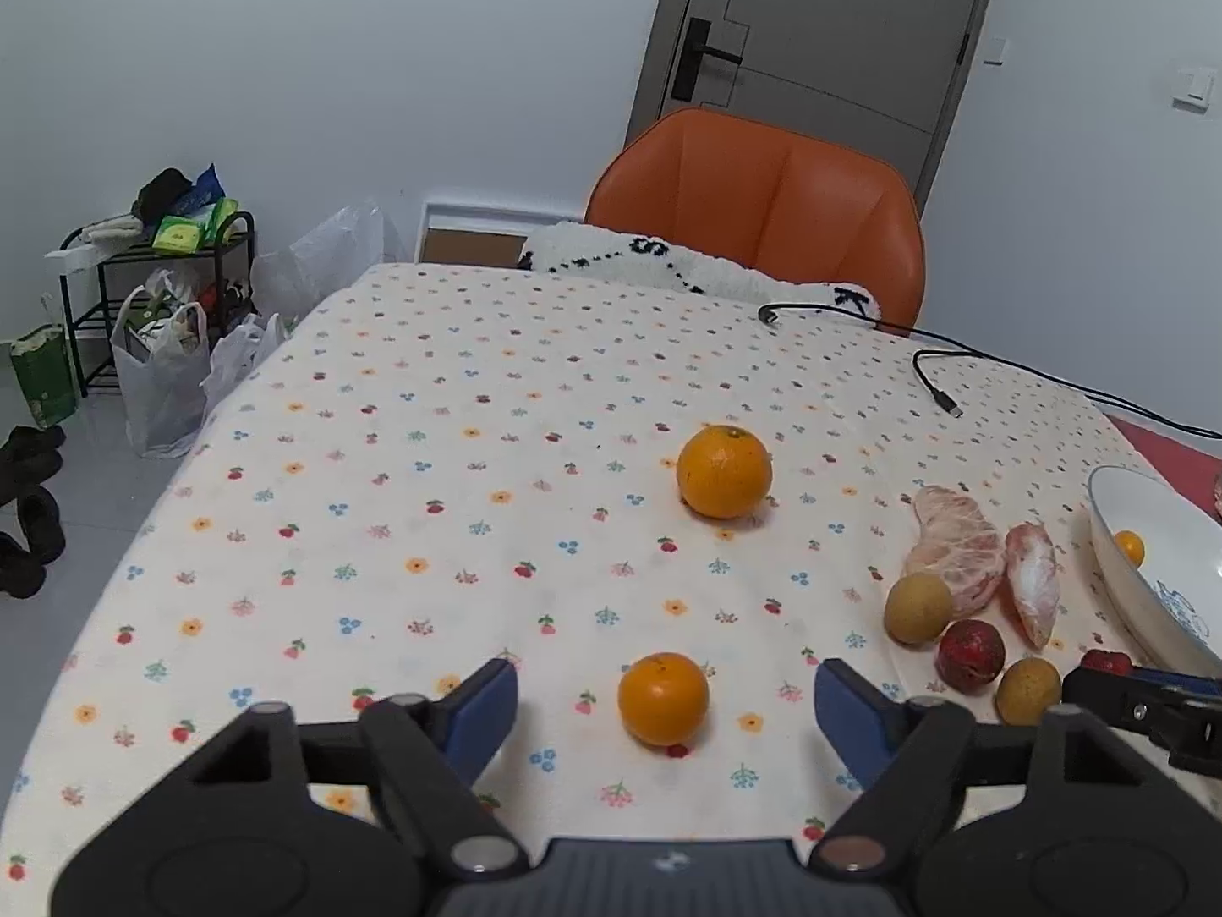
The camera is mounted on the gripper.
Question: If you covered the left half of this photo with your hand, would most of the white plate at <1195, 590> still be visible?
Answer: yes

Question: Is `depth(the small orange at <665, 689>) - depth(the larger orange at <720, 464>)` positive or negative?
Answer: negative

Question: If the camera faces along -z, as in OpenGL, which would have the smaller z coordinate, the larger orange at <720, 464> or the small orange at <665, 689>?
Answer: the larger orange

